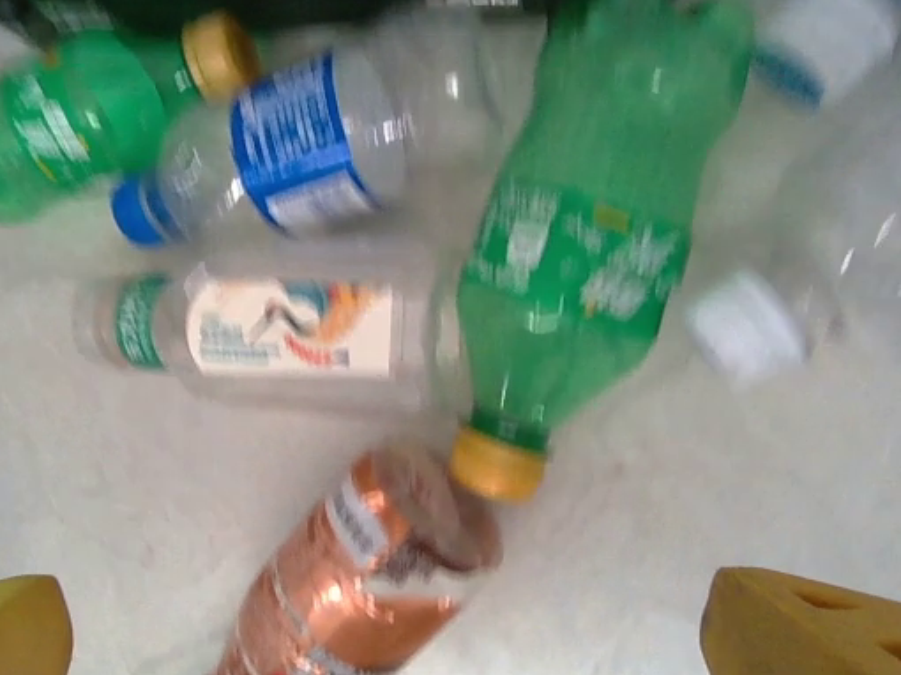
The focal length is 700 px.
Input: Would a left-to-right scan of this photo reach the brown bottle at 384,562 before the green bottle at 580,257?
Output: yes
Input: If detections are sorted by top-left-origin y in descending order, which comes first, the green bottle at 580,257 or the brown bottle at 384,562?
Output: the brown bottle
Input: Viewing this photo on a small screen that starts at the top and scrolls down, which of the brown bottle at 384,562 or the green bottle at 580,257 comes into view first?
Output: the green bottle
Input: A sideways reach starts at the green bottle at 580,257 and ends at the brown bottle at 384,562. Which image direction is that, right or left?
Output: left
